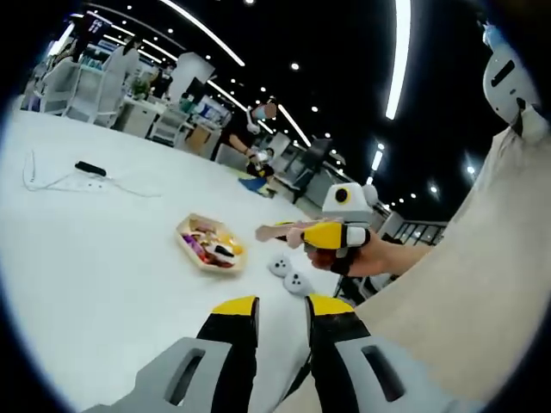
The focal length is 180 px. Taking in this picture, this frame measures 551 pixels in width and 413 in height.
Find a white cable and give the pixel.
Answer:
[55,182]

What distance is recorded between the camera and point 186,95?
270.6 centimetres

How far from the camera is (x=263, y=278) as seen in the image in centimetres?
48.4

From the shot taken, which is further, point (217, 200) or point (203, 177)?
point (203, 177)

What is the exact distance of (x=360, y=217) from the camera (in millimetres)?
256

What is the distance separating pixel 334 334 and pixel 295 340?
356mm

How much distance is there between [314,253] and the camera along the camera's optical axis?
10.10 inches

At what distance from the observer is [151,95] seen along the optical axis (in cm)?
232.3

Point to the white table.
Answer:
(103,258)

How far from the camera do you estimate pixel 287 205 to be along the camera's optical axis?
1.644 metres

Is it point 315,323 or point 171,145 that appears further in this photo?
point 171,145

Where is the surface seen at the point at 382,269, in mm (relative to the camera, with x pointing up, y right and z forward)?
(-100, 175, 261)

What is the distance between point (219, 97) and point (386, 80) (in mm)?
4802

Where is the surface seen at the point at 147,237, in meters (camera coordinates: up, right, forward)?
(-0.060, -0.287, 0.322)

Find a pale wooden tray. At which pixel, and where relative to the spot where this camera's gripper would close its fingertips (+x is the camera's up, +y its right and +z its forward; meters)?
(187, 234), offset (-0.009, -0.225, 0.287)

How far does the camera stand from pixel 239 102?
4.983 m

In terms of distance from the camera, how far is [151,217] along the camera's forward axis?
1.257 feet

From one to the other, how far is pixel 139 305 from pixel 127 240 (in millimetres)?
148

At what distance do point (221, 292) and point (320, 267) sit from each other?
0.707 ft

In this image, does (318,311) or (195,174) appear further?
(195,174)
